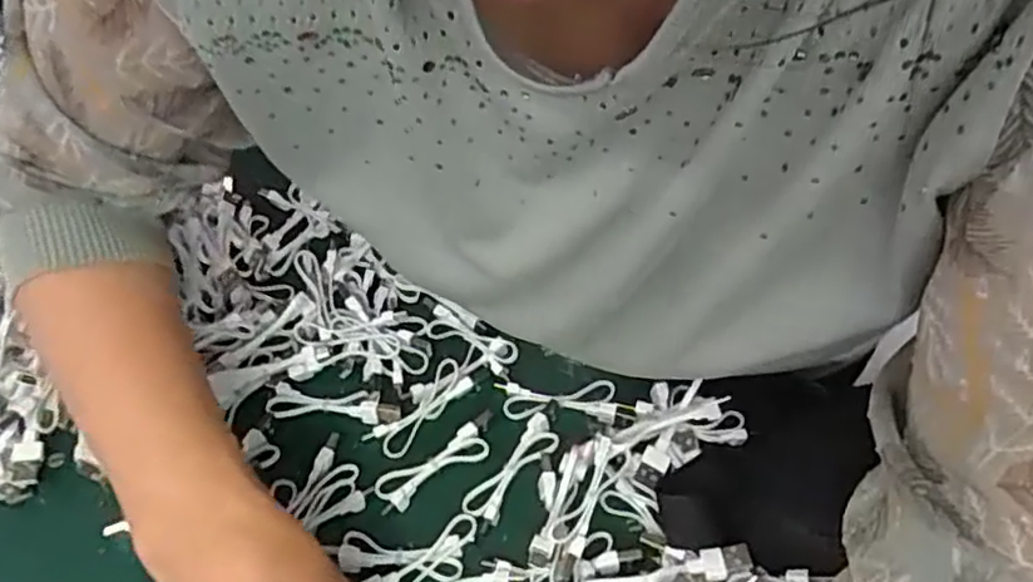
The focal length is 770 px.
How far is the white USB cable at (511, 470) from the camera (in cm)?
41.6
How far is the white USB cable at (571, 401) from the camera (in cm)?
44.0
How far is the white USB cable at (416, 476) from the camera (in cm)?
41.8
